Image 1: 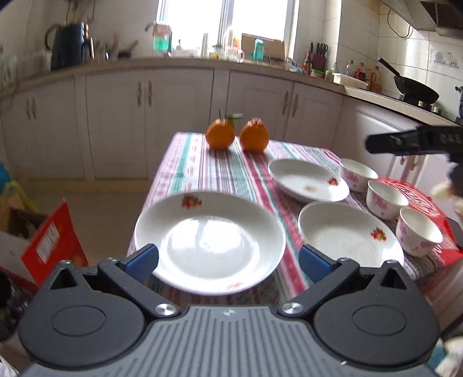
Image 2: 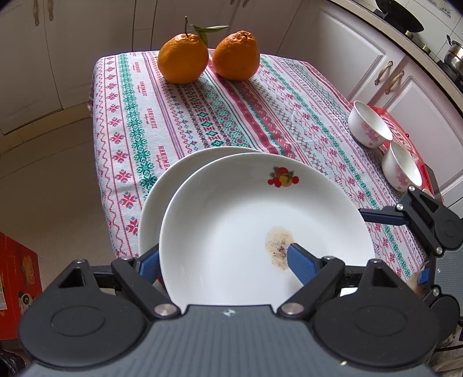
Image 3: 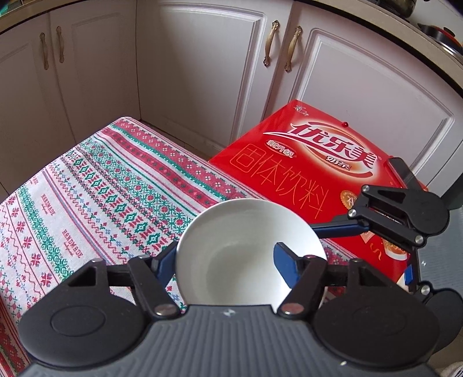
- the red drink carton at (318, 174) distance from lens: 31 cm
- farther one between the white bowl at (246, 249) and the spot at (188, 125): the spot at (188, 125)
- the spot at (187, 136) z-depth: 94 cm
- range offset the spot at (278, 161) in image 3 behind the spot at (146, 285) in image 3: 24 cm
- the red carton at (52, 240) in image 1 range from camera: 54 cm
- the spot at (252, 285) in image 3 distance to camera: 16 cm
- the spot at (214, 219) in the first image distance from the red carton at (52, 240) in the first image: 64 cm
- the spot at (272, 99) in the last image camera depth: 61 cm
